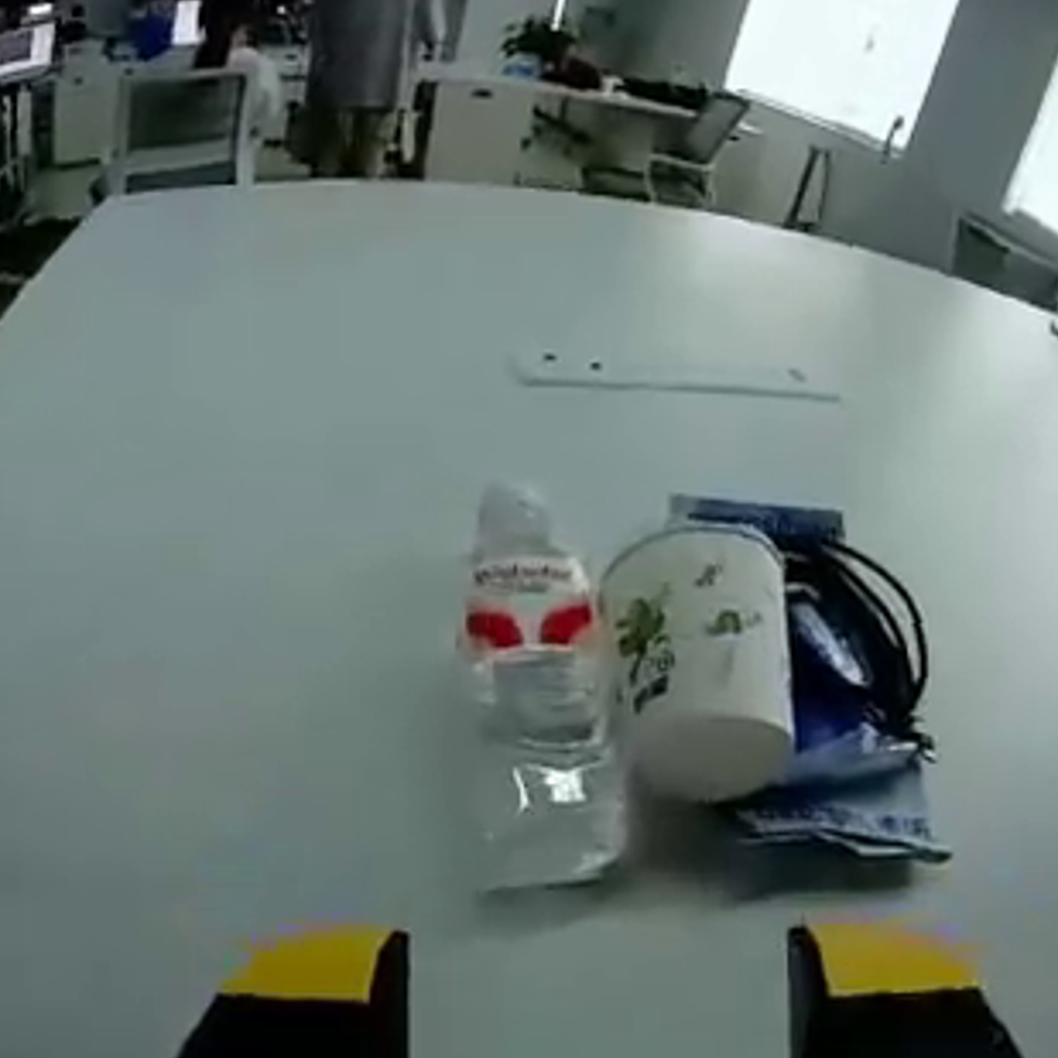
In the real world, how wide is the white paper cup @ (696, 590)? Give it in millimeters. 58 mm
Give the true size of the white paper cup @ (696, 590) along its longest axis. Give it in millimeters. 96 mm
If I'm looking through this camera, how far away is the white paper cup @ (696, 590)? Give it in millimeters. 239 mm
